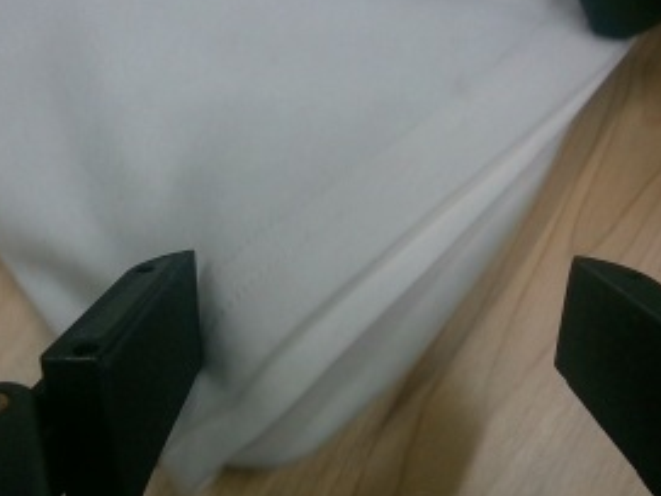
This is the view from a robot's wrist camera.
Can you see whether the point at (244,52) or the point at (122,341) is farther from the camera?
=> point at (244,52)
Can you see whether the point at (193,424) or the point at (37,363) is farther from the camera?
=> point at (37,363)
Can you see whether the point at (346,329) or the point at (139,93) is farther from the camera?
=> point at (139,93)
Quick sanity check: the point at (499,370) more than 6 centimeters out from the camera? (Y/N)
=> Y
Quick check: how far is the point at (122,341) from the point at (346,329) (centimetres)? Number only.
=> 4.3
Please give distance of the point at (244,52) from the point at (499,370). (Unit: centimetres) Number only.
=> 10.1
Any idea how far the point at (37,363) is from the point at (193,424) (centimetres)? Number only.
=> 4.5
